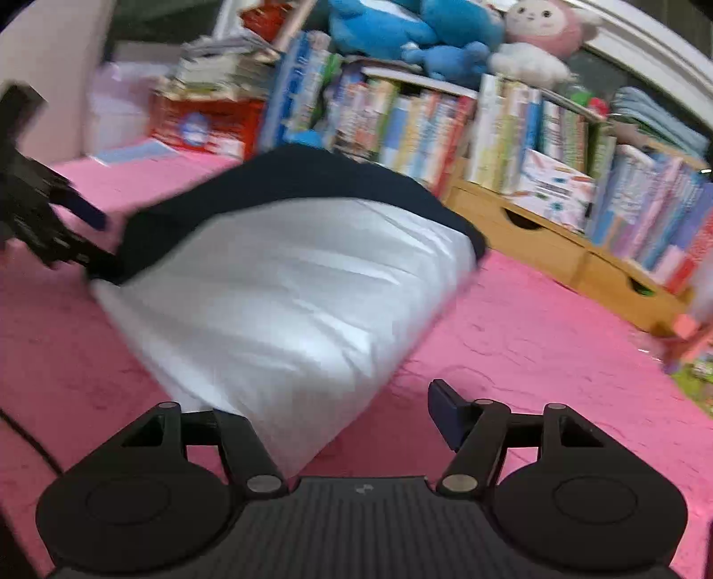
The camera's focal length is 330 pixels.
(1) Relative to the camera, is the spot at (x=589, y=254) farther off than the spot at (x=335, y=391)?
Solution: yep
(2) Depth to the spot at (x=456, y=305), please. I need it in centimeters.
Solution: 30.6 centimetres
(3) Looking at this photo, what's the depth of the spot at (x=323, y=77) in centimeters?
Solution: 48.7 centimetres
